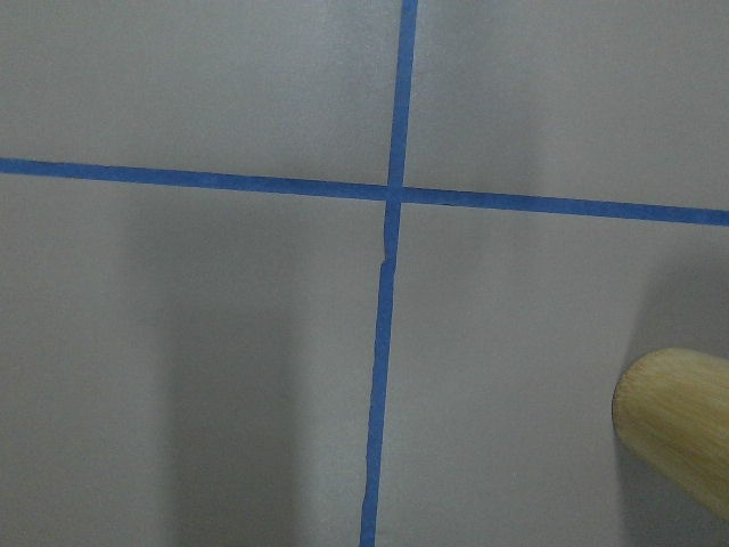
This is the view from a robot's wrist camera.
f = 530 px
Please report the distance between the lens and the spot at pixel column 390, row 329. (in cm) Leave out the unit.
34.8
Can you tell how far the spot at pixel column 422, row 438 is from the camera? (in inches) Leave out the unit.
13.8
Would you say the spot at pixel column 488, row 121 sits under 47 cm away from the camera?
Yes
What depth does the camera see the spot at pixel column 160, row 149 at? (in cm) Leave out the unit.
34.3
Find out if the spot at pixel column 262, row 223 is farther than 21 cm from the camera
Yes
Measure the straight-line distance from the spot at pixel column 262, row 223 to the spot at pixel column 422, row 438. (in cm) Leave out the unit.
17.7
